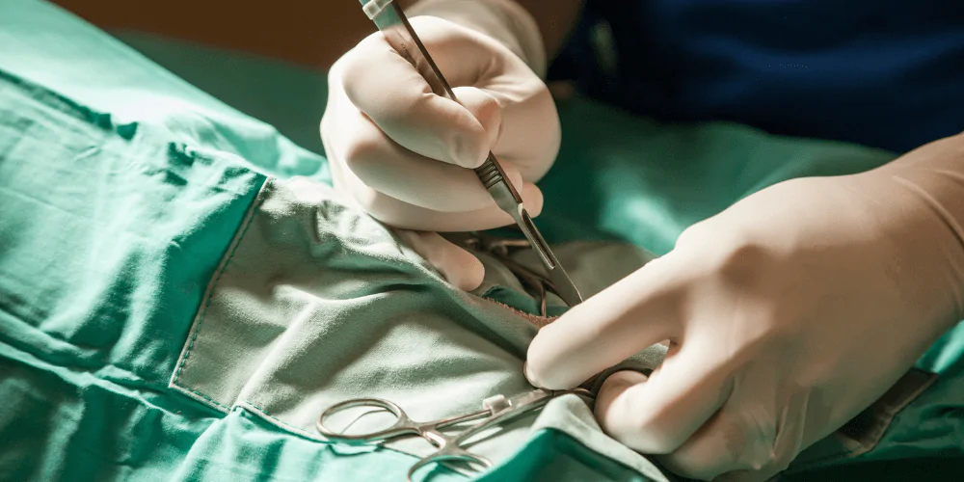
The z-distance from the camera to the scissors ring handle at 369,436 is 32.3 cm.
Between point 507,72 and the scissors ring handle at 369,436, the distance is 18.2 cm.
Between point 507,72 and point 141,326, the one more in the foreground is point 141,326.
